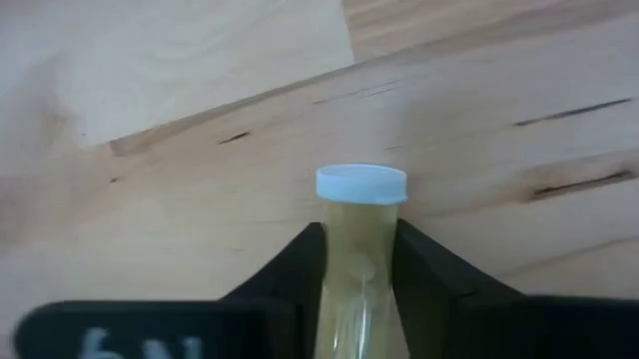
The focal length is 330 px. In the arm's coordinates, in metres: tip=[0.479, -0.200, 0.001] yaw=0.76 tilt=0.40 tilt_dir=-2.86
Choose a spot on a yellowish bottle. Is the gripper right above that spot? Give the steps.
Yellowish bottle: pixel (359, 256)
Where the gripper would land: (353, 235)
Error right in the picture ~ 0.004 m
Error up in the picture ~ -0.004 m
Picture right, in the arm's axes = (cos(yaw), sin(yaw)) = (cos(0.76), sin(0.76)) = (0.725, 0.689)
Picture up, in the arm's axes = (-sin(yaw), cos(yaw)) = (-0.689, 0.725)
Move = error right * picture right + error up * picture up = 0.004 * (0.725, 0.689) + (-0.004) * (-0.689, 0.725) = (0.006, 0.000) m
Goal = tip + move = (0.479, -0.200) + (0.006, 0.000) = (0.485, -0.200) m
Distance to move = sqrt(0.006**2 + 0.000**2) = 0.006 m
Lined up (within 0.02 m)? 0.006 < 0.02, so yes
